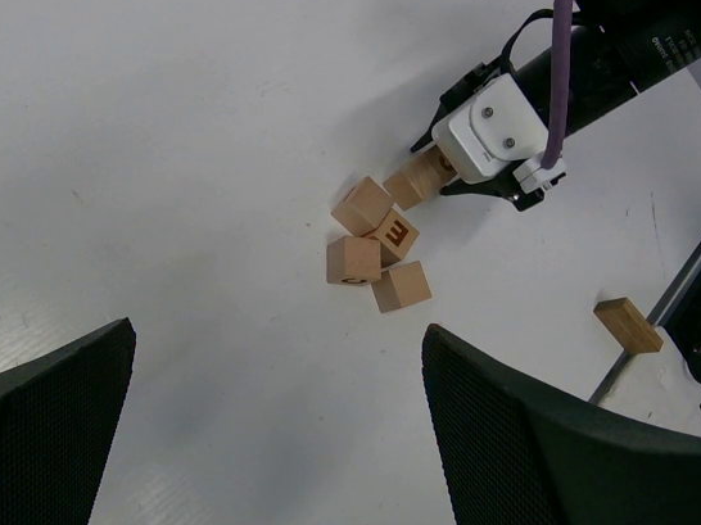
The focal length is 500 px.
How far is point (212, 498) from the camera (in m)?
0.315
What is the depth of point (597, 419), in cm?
8.0
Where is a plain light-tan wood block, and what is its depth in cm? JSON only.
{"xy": [403, 288], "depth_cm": 36.9}
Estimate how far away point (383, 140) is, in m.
0.429
